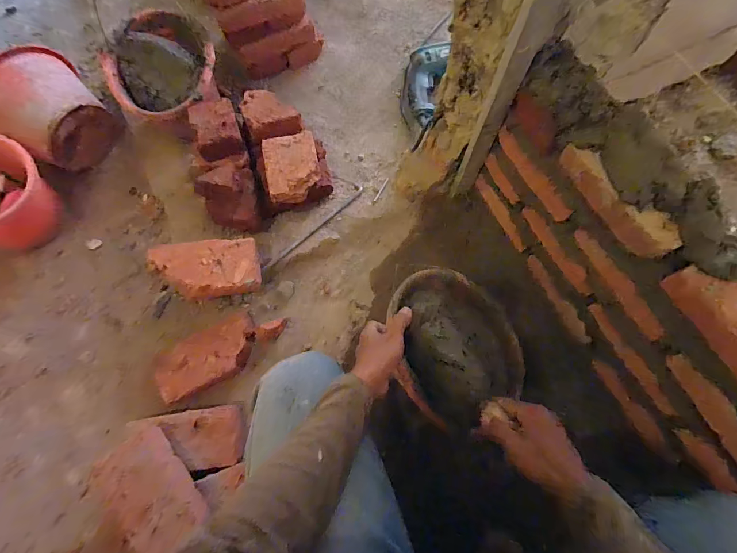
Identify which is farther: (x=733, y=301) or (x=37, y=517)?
(x=37, y=517)

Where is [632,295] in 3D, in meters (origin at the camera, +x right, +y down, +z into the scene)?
(0.389, 0.028, 0.537)

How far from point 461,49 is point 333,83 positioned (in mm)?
469

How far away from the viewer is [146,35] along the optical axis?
0.753m

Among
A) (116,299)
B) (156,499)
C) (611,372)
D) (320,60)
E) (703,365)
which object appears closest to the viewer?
(703,365)

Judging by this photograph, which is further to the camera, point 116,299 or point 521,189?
point 116,299

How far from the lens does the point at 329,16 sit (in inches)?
39.55

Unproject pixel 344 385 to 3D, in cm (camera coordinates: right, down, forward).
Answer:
(-3.0, 13.2, 44.2)

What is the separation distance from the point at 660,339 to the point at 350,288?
0.531 metres

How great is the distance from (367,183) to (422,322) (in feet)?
1.365

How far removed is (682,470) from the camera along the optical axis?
58.4 centimetres

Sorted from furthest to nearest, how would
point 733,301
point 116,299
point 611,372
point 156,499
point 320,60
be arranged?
point 320,60 → point 116,299 → point 611,372 → point 156,499 → point 733,301

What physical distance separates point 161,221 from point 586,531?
923 mm

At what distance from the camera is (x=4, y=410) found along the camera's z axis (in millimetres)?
723

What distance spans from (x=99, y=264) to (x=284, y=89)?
60.3cm

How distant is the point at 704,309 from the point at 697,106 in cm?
67.9

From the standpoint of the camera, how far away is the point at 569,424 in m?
0.698

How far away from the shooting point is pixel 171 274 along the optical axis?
0.676 meters

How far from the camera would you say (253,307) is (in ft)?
2.523

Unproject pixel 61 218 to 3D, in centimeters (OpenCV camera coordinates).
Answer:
(-69.5, -13.2, 82.8)

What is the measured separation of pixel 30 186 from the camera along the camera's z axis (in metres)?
0.731

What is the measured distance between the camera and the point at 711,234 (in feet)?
1.428

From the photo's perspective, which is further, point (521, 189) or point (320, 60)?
point (320, 60)
